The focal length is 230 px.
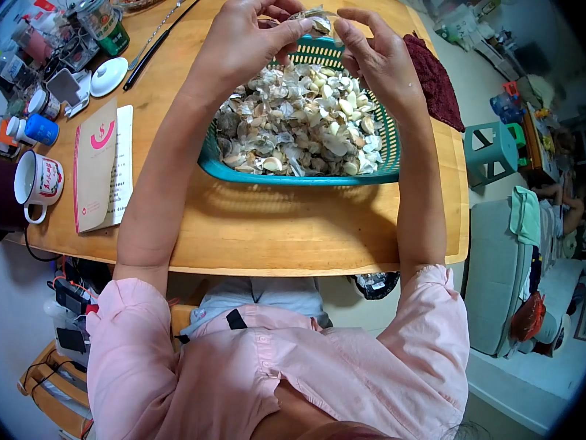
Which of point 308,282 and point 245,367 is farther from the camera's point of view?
point 308,282

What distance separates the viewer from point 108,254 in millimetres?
265

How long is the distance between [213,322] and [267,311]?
11.9 centimetres

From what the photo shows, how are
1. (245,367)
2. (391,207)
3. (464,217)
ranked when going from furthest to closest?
(464,217) → (391,207) → (245,367)

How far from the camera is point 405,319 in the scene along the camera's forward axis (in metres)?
0.253

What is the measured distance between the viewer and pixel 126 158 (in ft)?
0.903

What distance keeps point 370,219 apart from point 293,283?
0.235m

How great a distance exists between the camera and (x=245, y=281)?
53.2 centimetres

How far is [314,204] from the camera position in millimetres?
338

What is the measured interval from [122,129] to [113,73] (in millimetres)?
138

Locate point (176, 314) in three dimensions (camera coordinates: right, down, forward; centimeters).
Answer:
(-34.8, 29.0, 57.6)

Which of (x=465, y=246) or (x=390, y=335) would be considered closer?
(x=390, y=335)

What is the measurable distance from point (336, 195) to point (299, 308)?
0.941ft

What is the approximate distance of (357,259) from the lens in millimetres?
346

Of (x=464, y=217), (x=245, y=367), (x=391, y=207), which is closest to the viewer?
(x=245, y=367)

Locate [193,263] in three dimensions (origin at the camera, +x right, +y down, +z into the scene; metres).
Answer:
(-0.146, 0.065, 0.307)

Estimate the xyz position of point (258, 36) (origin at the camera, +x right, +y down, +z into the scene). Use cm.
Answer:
(-2.4, -13.8, 12.7)

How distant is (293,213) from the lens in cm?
33.1

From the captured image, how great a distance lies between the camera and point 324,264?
33.7 cm

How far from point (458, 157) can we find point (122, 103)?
69.7cm

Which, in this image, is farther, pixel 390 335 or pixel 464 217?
pixel 464 217

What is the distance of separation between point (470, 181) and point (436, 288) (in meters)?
1.545

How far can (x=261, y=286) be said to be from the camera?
489 mm
